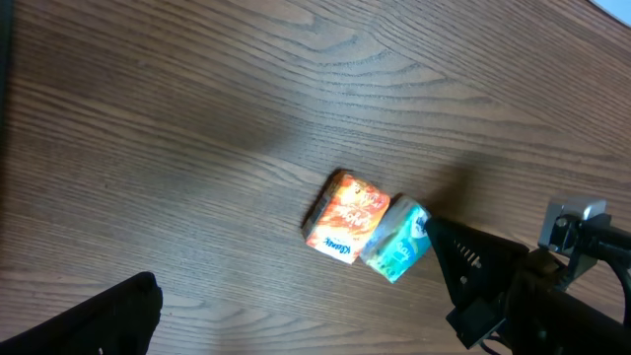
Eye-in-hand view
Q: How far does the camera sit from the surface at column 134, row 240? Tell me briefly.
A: 0.287 m from the camera.
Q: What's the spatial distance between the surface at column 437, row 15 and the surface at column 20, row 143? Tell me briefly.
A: roughly 0.353 m
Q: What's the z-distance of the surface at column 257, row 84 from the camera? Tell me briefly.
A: It's roughly 0.264 m from the lens.
